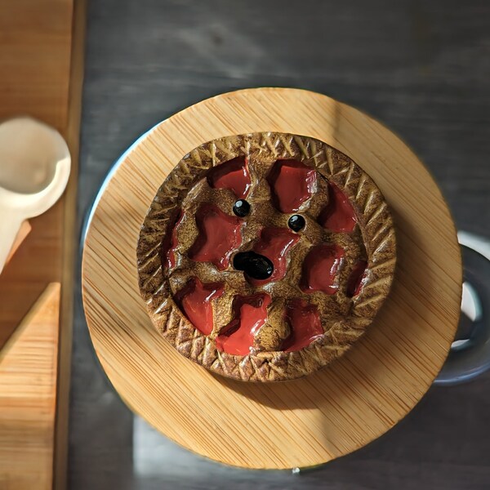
Looking at the round wooden board @ <318, 395>, how wide is it in inches? Just the number.
Answer: 3.8
Could you tell me the width of the pie @ <265, 255> in inches? Just the number.
Answer: 2.5
Give the depth of the round wooden board @ <318, 395> relative to the camera. In inches, please. Just the number.
Answer: 9.3
